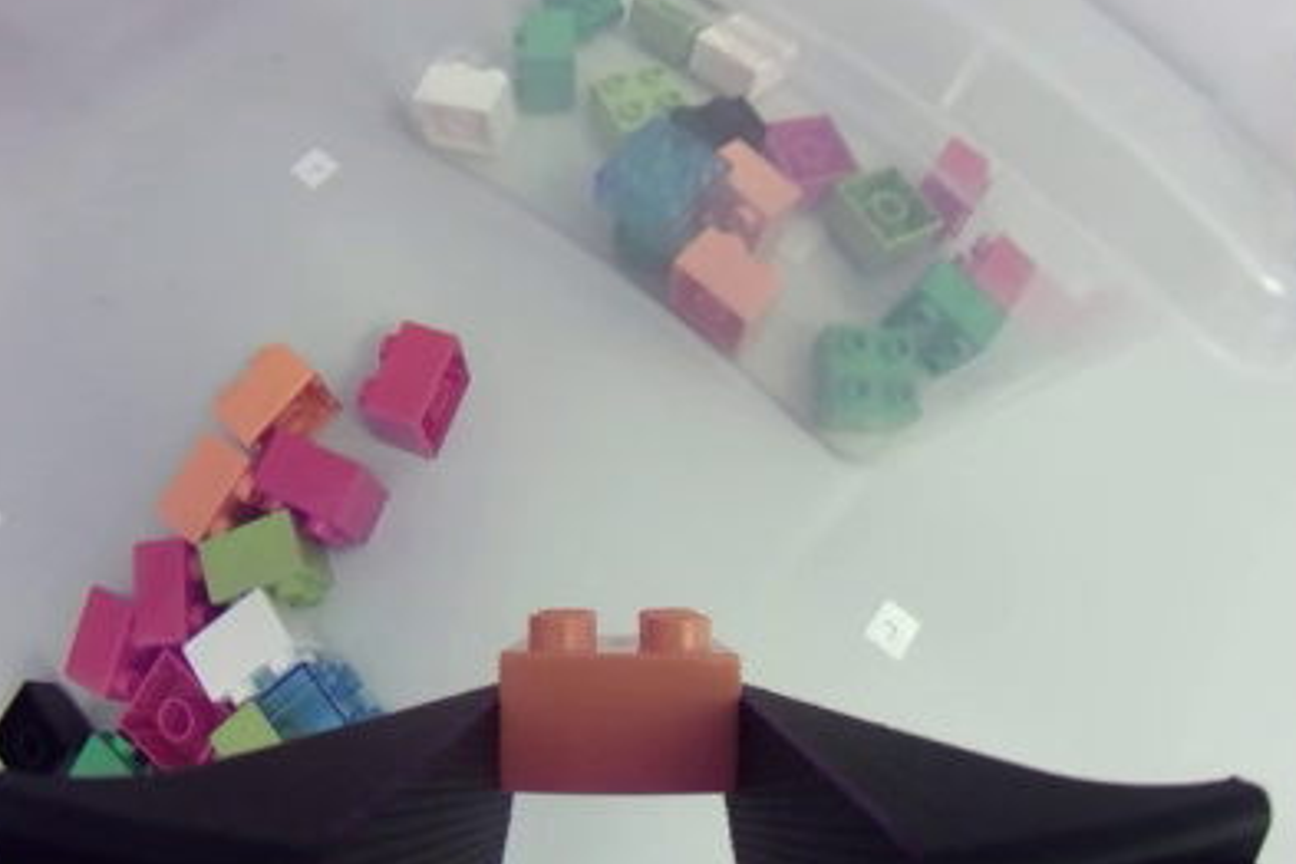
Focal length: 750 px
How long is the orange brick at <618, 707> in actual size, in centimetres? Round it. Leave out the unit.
3
